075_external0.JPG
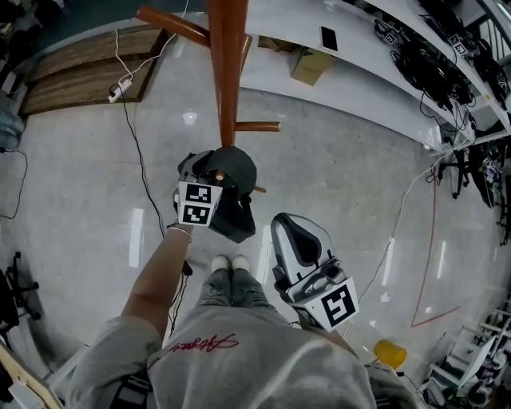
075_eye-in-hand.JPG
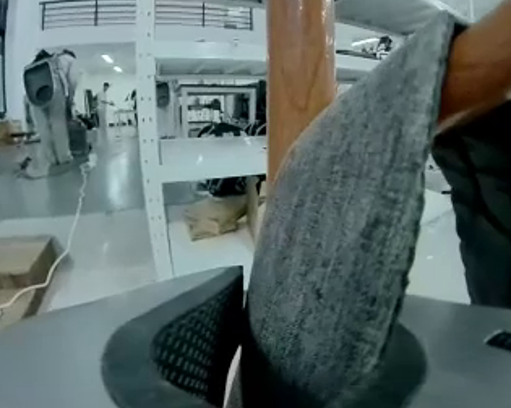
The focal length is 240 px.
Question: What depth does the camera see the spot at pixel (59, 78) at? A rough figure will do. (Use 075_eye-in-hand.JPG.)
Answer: about 1.8 meters

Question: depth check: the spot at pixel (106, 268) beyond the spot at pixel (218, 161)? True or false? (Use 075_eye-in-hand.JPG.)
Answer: true

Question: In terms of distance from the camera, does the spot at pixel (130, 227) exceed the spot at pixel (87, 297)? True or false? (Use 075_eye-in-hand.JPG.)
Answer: true

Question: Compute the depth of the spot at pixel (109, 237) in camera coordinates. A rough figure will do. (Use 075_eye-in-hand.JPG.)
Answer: about 1.3 meters

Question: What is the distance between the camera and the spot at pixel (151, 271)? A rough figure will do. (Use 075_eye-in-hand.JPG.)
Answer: about 1.3 meters

